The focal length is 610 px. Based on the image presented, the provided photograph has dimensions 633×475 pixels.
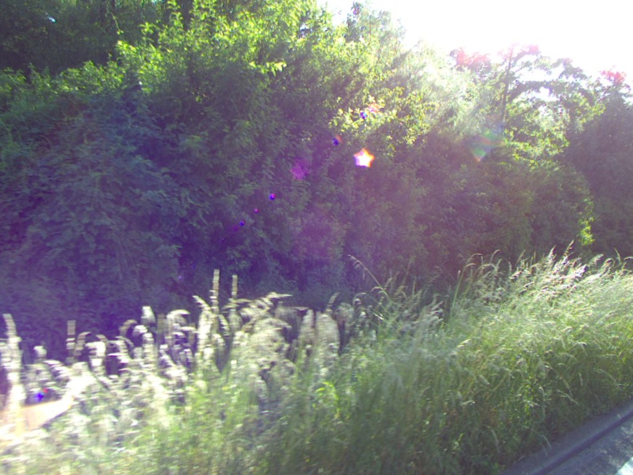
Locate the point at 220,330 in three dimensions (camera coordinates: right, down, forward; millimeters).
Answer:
(-1252, 1164, 7921)

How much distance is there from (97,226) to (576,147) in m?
44.8

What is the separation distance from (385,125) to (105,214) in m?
7.09

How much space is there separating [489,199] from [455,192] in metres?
2.38

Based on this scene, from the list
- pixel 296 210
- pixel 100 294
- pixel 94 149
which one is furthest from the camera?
pixel 296 210

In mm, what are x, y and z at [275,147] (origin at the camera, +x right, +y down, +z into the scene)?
(-628, -1298, 9294)

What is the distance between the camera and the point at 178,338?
6.77 metres

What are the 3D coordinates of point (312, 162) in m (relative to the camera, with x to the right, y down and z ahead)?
(-0.09, -1.27, 10.99)

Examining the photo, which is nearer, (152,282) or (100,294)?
(100,294)

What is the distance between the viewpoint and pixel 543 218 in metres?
20.8

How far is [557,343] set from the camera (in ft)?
18.6

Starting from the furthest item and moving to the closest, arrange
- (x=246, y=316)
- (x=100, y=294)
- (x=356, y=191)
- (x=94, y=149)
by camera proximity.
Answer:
(x=356, y=191), (x=246, y=316), (x=94, y=149), (x=100, y=294)

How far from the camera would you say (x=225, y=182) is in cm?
835

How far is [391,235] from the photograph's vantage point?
40.7 ft

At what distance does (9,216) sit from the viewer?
22.6ft

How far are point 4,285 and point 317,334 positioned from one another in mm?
4575

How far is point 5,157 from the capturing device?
727cm

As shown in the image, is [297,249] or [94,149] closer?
[94,149]

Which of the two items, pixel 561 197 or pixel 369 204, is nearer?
pixel 369 204

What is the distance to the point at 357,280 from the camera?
1114cm

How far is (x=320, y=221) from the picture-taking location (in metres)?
10.6

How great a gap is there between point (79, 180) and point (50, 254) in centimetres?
104

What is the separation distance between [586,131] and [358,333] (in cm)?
4081
